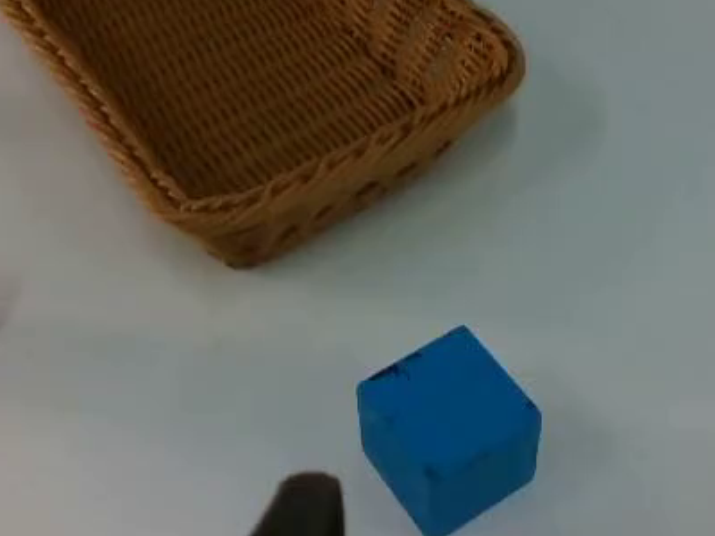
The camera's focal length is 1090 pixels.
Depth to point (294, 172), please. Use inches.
17.8 inches
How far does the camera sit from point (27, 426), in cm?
46.1 centimetres
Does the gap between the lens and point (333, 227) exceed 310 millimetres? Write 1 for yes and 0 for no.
1
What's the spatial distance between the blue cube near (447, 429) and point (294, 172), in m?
0.130 metres
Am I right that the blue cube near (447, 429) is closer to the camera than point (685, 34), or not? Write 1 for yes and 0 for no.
1
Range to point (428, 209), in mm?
524 millimetres
